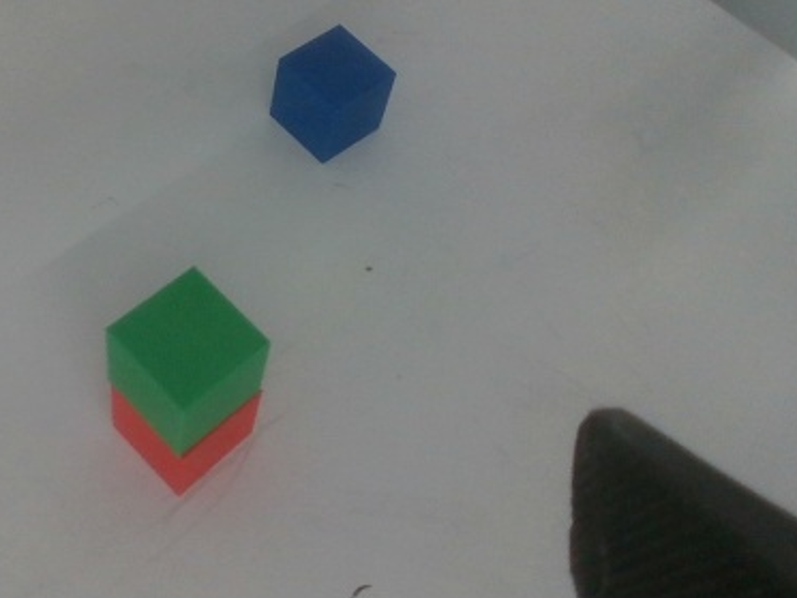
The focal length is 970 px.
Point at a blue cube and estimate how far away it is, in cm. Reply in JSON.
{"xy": [331, 91], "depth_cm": 57.1}
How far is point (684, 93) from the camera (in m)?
0.66
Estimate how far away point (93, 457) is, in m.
0.48
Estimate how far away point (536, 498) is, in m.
0.49
